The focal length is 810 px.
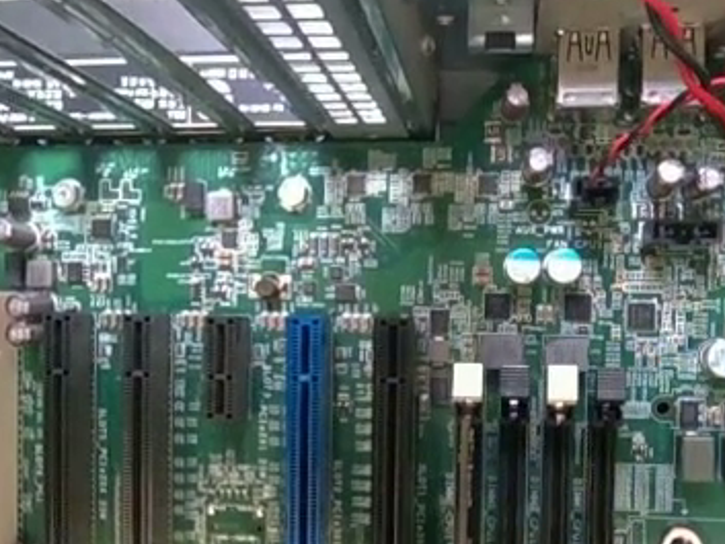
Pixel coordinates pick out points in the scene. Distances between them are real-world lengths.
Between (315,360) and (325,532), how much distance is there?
4.3 cm

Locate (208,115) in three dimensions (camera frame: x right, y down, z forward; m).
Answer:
(-0.034, -0.035, 0.187)

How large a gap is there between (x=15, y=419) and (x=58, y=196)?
5.8 centimetres

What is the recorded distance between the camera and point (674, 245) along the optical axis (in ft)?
0.576

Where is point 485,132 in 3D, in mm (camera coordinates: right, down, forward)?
(30, -33, 196)

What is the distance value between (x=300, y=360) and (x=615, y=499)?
0.081m

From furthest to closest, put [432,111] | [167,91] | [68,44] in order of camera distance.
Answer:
[432,111]
[167,91]
[68,44]

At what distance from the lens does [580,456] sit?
186 mm

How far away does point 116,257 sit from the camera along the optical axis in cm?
20.9

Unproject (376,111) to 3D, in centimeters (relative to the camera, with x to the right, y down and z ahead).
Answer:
(0.3, -3.4, 17.6)

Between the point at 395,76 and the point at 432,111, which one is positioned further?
the point at 432,111

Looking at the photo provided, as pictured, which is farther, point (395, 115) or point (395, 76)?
point (395, 115)

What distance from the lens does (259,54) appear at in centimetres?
14.1

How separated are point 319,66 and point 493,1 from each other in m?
0.042

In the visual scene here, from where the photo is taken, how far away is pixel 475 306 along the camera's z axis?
0.193 meters

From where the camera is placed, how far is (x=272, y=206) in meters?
0.203

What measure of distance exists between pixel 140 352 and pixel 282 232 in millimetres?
45

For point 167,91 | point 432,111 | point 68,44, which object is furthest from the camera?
point 432,111

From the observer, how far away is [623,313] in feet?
0.613

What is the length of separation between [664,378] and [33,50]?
14.7 centimetres

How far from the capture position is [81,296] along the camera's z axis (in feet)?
0.689

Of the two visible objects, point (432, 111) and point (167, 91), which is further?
point (432, 111)

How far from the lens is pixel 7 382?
20.5 centimetres
